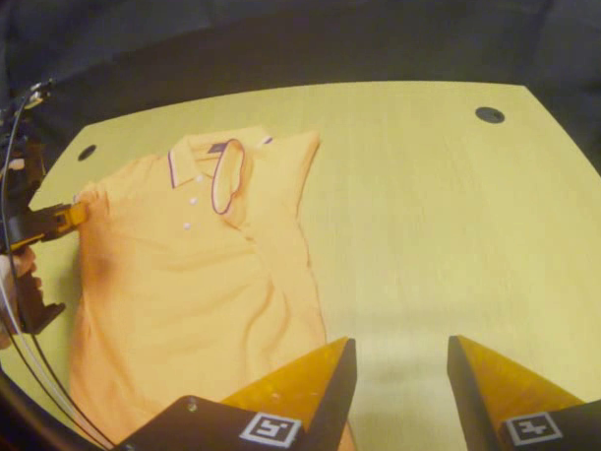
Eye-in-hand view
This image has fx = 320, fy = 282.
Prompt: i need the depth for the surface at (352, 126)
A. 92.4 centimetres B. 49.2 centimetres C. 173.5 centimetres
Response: B

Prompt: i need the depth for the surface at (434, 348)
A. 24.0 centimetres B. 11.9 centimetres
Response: A

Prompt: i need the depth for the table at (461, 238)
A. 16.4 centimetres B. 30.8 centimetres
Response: B

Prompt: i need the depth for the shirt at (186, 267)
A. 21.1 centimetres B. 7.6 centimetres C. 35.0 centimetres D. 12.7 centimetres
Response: C

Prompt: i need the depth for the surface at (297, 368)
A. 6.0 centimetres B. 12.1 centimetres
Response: B

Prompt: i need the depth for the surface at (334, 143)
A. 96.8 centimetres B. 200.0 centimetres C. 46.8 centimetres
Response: C

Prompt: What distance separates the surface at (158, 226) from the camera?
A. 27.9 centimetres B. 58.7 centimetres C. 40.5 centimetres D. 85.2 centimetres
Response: C

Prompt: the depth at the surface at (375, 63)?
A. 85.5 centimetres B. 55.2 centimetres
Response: B

